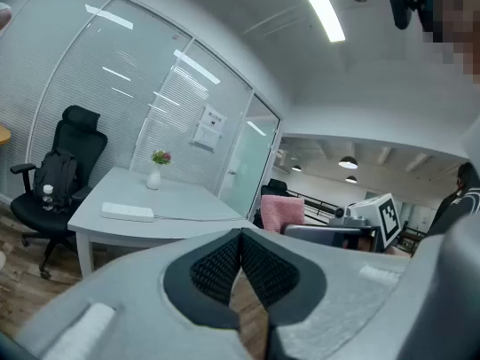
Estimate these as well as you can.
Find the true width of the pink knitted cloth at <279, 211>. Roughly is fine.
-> 0.04 m
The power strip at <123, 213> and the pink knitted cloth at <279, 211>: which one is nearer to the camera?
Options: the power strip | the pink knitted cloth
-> the pink knitted cloth
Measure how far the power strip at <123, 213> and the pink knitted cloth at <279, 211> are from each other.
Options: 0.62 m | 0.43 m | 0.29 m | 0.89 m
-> 0.62 m
